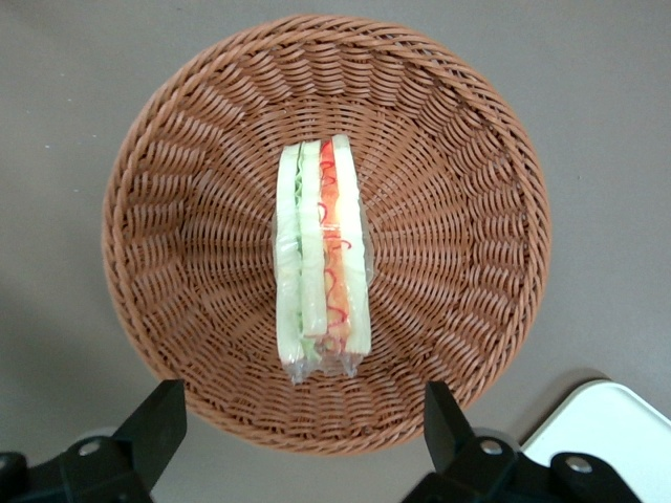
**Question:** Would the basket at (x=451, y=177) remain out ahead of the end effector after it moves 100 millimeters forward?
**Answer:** yes

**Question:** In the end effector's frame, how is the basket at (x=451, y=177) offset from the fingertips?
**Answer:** right 96 millimeters / up 87 millimeters / forward 151 millimeters

